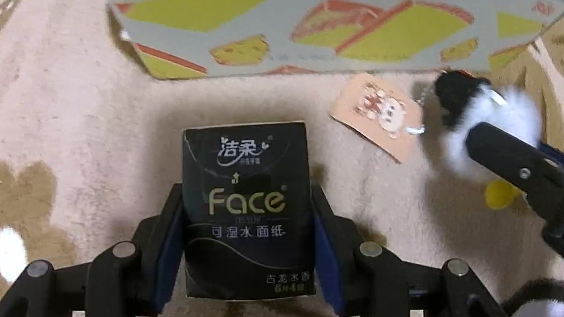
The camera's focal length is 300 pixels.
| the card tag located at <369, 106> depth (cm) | 15.8 |
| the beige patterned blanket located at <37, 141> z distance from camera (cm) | 15.4 |
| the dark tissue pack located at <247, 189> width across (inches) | 1.7 |
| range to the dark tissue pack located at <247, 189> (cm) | 10.2 |
